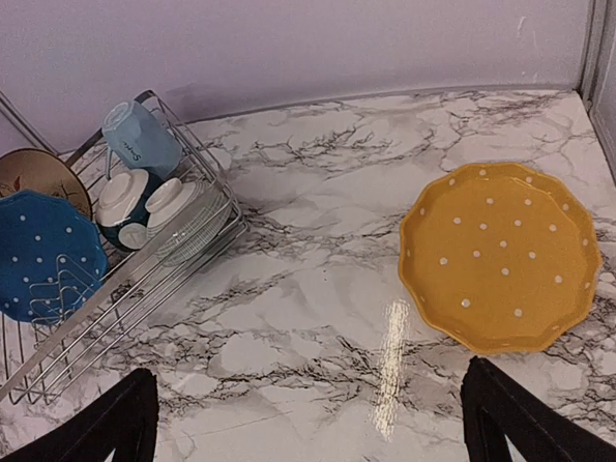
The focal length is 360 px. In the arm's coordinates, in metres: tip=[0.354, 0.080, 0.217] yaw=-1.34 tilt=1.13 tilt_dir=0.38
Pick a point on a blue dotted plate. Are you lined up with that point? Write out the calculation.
Blue dotted plate: at (45, 236)
Where the gripper would land if lowered straight down: (383, 422)
Offset right in the image ≈ -0.369 m
Offset up in the image ≈ 0.183 m
Image right, in the arm's axes = (cos(yaw), sin(yaw)) = (cos(-1.34), sin(-1.34)) = (0.229, -0.973)
Image up, in the arm's axes = (-sin(yaw), cos(yaw)) = (0.973, 0.229)
Move = offset right · image right + offset up · image up = -0.369 · (0.229, -0.973) + 0.183 · (0.973, 0.229) = (0.094, 0.401) m
Goal = tip + move = (0.354, 0.080) + (0.094, 0.401) = (0.448, 0.481) m
Distance to move = √(0.094² + 0.401²) = 0.412 m
Lined up (within 0.02 m)? 0.412 ≥ 0.02, so no
